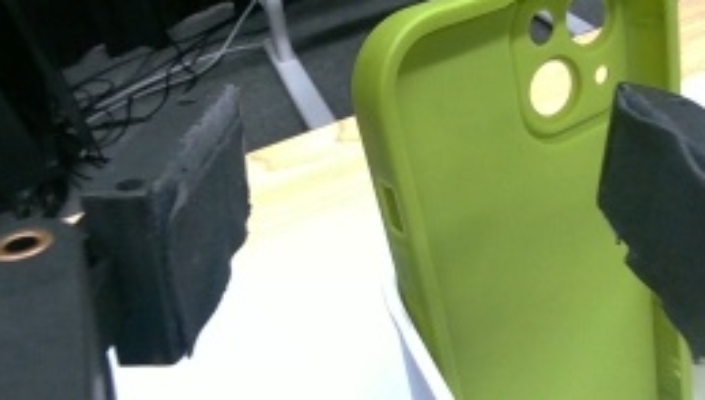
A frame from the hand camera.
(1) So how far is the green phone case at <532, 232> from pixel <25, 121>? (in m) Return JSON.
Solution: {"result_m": 1.331}
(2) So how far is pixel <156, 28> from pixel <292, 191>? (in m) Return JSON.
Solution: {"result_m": 1.718}
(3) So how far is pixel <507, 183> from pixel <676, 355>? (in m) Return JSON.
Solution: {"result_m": 0.083}
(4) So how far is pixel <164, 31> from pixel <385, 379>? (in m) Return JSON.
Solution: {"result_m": 1.861}
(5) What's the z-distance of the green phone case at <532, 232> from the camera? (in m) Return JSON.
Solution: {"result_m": 0.137}
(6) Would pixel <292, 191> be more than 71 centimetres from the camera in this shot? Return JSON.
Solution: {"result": false}
